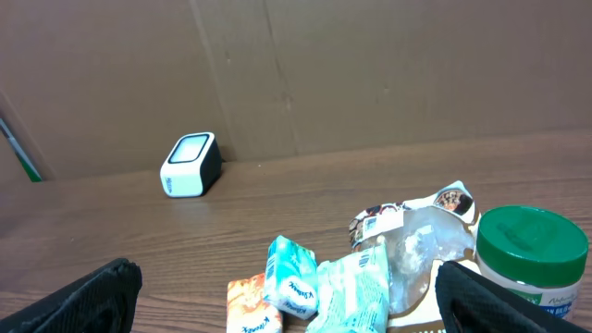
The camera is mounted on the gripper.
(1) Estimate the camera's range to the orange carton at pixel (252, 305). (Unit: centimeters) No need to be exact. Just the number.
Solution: 28
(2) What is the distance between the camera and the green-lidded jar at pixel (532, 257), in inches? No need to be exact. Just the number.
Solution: 8
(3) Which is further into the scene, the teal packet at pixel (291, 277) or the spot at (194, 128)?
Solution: spot at (194, 128)
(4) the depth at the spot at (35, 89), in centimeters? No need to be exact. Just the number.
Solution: 75
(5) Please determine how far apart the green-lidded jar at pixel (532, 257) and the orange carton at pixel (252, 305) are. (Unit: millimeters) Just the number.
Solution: 230
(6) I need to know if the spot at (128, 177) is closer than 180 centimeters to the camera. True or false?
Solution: True.
